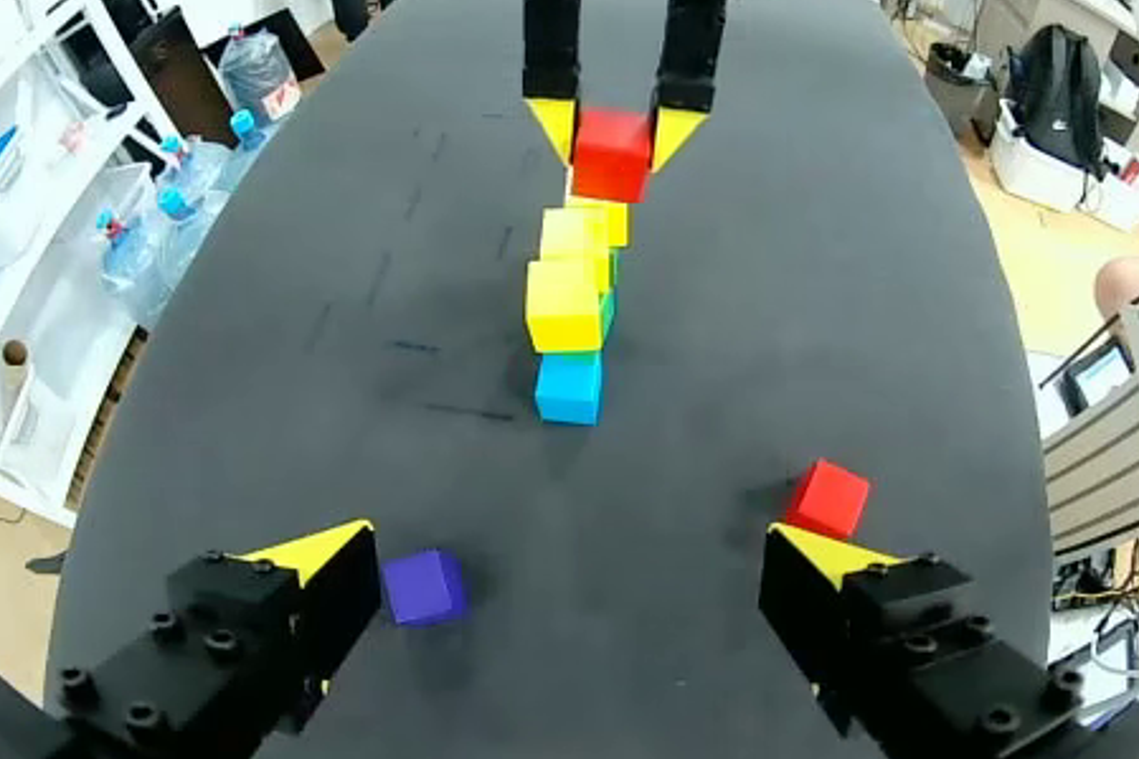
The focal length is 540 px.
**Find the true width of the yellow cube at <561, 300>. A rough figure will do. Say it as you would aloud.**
Three centimetres

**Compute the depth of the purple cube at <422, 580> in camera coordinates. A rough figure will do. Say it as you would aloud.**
Twenty-two centimetres

